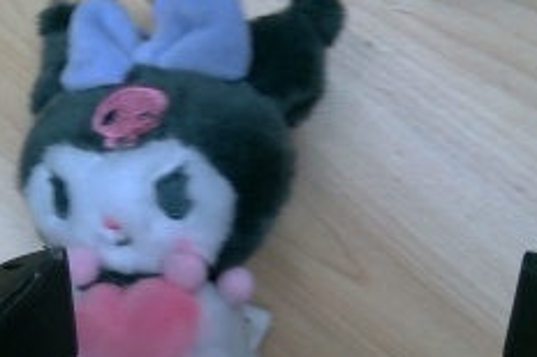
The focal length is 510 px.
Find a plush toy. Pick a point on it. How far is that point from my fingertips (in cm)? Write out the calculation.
Where the fingertips would meet: at (286, 284), depth ~ 11.2 cm
Plush toy: at (156, 168), depth ~ 11.5 cm
Ahead = object depth - fingertip depth = 11.5 - 11.2 = 0.3 cm
Right of the fingertips ~ -2.9 cm
Down from the fingertips ~ -2.6 cm
Straight-line distance = sqrt(ahead**2 + right**2 + down**2) = sqrt(0.3**2 + (-2.9)**2 + (-2.6)**2) = 3.9 cm
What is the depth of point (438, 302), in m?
0.164
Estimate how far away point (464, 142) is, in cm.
16.5
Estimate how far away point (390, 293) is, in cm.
16.4
